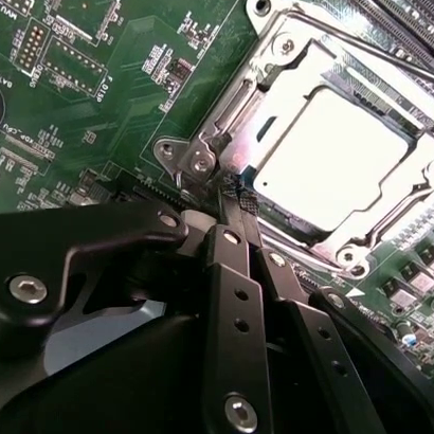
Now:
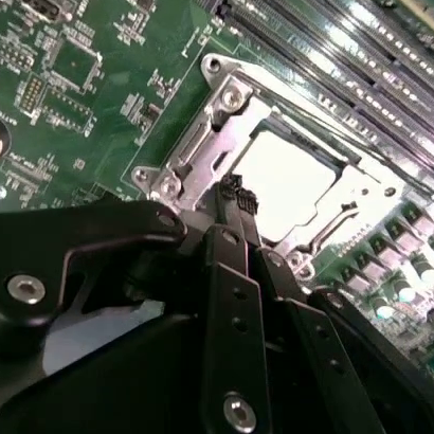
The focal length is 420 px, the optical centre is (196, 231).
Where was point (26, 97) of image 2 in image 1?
[25, 51]
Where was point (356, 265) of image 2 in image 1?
[419, 260]
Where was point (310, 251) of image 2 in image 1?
[368, 243]
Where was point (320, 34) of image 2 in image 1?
out of view
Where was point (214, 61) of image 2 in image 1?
[263, 0]
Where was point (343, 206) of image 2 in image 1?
[413, 187]
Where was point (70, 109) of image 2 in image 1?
[79, 66]
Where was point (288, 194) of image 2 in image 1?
[348, 171]
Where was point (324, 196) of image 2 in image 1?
[391, 173]
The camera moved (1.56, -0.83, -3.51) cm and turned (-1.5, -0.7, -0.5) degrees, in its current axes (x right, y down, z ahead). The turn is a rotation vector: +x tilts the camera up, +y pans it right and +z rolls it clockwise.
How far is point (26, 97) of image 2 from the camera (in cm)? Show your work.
In image 1: (25, 51)
Lens distortion: small
Without the rotation = (25, 51) rotated by (1.5, 0.7, 0.5) degrees = (31, 37)
Disparity in y = 37 - 97 = -60 px
Pixels from centre = 37 - 231 = -194 px
Depth = (focal length · move down - pixels from centre · move ahead) / disparity = (420 · (-0.83) - (-194) · (-3.51)) / (-60) = (-348.6 - 680.94) / (-60) = -1029.54 / (-60) = 17.2 cm
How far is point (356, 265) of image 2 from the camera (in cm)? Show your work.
In image 1: (419, 260)
Lens distortion: small
Without the rotation = (419, 260) rotated by (1.5, 0.7, 0.5) degrees = (425, 251)
Disparity in x = 425 - 356 = 69 px
Pixels from centre = 425 - 196 = 229 px
Depth = (focal length · move right - pixels from centre · move ahead) / disparity = (420 · 1.56 - 229 · (-3.51)) / 69 = (655.2 - (-803.79)) / 69 = 1458.99 / 69 = 21.1 cm
